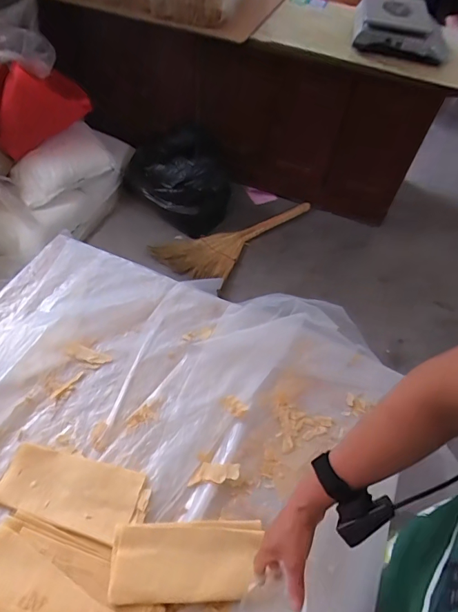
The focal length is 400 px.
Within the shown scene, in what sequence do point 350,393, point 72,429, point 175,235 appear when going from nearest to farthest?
point 72,429, point 350,393, point 175,235

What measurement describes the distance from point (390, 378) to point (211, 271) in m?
0.93

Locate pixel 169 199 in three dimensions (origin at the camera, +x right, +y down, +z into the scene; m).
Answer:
(-0.263, -0.467, 1.759)

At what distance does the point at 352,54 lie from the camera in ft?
5.26

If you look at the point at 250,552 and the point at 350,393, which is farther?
the point at 350,393

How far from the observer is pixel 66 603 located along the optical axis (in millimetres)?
612

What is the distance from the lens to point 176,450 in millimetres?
779

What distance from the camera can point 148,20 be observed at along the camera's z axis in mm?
1540

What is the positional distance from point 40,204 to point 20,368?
41.64 inches

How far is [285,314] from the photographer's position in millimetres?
991

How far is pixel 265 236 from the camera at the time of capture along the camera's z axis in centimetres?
182.7

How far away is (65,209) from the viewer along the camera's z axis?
5.706 feet

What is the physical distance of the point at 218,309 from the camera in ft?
3.26

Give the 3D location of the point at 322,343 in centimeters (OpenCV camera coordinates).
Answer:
(21.9, 8.8, 93.3)

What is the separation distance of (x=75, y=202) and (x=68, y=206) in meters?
0.04

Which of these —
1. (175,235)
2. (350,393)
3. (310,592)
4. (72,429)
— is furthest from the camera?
(175,235)

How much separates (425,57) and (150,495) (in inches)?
78.70

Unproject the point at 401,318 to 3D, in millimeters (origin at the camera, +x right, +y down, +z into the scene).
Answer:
(748, 55, 1726)

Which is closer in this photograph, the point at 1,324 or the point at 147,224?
the point at 1,324

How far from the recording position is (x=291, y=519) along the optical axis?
50.1 centimetres

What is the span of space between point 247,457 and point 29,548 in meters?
0.40

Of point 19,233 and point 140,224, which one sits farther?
point 140,224

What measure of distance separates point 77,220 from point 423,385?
5.609ft
